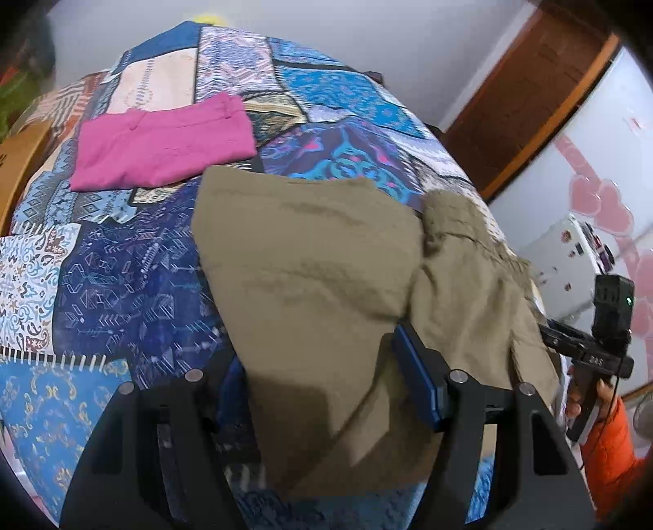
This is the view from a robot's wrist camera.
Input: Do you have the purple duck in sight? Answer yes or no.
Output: no
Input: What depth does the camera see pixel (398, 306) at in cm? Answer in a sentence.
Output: Pixel (398, 306) sits about 12.8 centimeters away.
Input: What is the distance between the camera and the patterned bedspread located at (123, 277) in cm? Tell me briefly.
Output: Estimated at 15.0 centimeters.
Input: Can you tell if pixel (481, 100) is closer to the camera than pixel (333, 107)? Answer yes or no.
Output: no
